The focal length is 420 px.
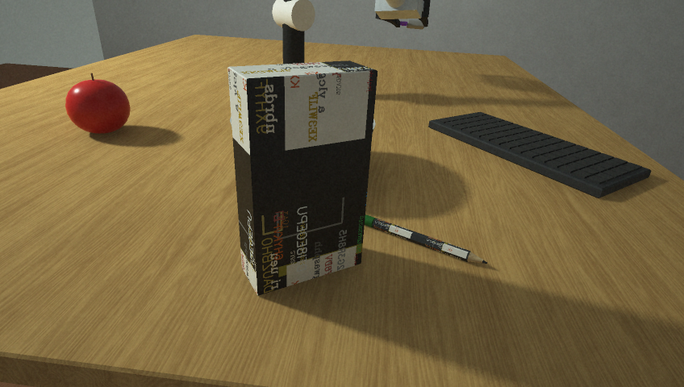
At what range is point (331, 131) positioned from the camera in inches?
11.95

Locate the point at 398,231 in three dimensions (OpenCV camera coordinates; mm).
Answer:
(56, 38, 416)

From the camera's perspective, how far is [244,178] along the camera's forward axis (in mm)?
302

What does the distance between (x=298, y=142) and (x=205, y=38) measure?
144.8cm

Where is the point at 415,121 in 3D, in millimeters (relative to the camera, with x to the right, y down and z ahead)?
(134, -132, 771)

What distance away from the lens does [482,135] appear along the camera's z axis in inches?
26.12

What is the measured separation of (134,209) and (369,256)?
0.831ft

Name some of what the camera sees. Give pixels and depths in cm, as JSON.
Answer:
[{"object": "pencil", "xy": [423, 239], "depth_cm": 40.5}, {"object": "box", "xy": [301, 168], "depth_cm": 30.4}, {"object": "keyboard", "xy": [544, 153], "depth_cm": 60.9}]

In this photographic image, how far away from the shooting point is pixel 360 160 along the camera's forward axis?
0.33 meters

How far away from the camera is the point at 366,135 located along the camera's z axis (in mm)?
321

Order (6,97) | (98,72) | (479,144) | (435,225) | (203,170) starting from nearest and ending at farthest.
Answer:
(435,225) → (203,170) → (479,144) → (6,97) → (98,72)

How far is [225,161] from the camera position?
1.859ft

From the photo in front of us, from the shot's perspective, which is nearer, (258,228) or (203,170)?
(258,228)

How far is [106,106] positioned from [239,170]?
40.2 cm

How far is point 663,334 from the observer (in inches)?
12.61

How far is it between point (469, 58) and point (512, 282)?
1239mm

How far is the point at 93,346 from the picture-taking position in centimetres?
28.4

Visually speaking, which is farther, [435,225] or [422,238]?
[435,225]
